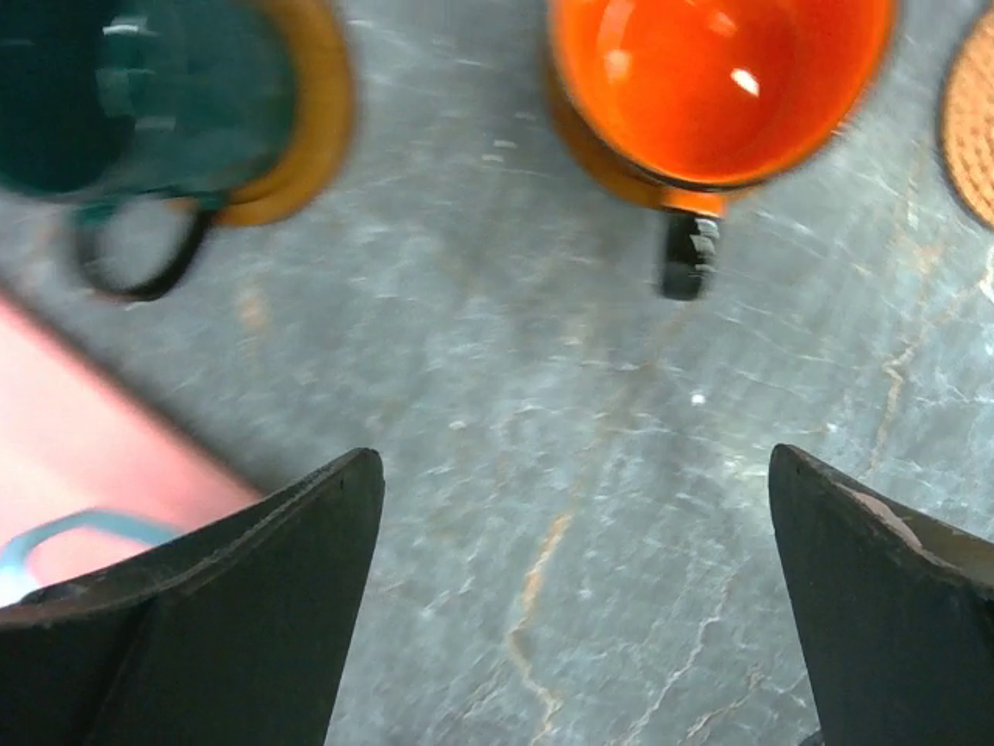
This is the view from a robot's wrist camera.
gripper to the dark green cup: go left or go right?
left
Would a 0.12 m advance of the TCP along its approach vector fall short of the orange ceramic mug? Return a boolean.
true
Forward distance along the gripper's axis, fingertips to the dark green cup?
0.134 m
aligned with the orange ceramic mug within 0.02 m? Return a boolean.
false
